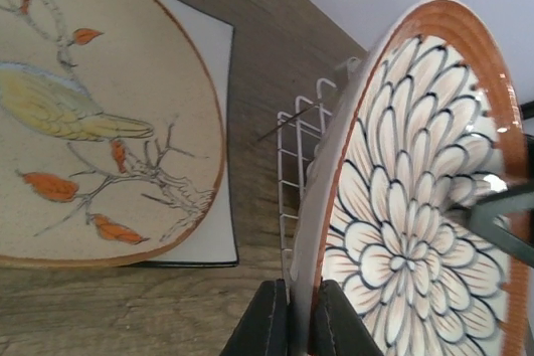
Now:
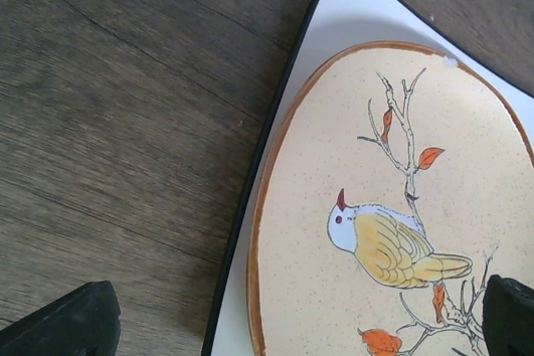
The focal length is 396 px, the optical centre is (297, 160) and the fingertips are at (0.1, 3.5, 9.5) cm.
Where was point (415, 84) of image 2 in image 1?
out of view
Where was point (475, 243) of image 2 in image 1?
[153, 112]
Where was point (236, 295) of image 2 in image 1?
out of view
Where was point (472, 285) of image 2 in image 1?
[156, 144]
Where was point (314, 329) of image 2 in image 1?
out of view
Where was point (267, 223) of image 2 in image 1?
out of view
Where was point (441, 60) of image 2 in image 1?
out of view
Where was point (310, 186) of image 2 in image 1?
out of view
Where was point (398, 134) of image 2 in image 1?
[42, 10]
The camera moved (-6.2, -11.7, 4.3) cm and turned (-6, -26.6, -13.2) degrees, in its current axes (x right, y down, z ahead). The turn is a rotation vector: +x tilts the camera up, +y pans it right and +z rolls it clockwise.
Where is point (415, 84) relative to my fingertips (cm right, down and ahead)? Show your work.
Same point in image 1: out of view, so can't triangulate
Depth ≈ 20.9 cm
Right of the camera = (x - centre x) × depth / focal length = (415 - 297) × 20.9 / 396 = 6.2 cm
Down from the camera = (y - centre y) × depth / focal length = (84 - 160) × 20.9 / 396 = -4.0 cm
From the fingertips = (right, down, depth) - fingertips = (6.2, -4.0, 20.9) - (0.1, 3.5, 9.5) = (6.1, -7.5, 11.4) cm
Between the fingers? no
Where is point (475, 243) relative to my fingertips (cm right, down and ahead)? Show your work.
Same point in image 1: (153, 112)
Lens distortion: small
With the camera's turn undone = (153, 112) rotated by (6, 26.6, 13.2) degrees = (360, 62)
Parallax in y = 62 - 243 = -181 px
Pixels from centre = 62 - 160 = -98 px
Depth = (focal length × move down - pixels from centre × move ahead) / parallax = (396 × (-11.7) - (-98) × 4.3) / (-181) = (-4633.2 - (-421.4)) / (-181) = -4211.8 / (-181) = 23.3 cm
Right of the camera = (x - centre x) × depth / focal length = (475 - 297) × 23.3 / 396 = 10.5 cm
Down from the camera = (y - centre y) × depth / focal length = (243 - 160) × 23.3 / 396 = 4.9 cm
From the fingertips = (right, down, depth) - fingertips = (10.5, 4.9, 23.3) - (0.1, 3.5, 9.5) = (10.4, 1.4, 13.8) cm
Between the fingers? no
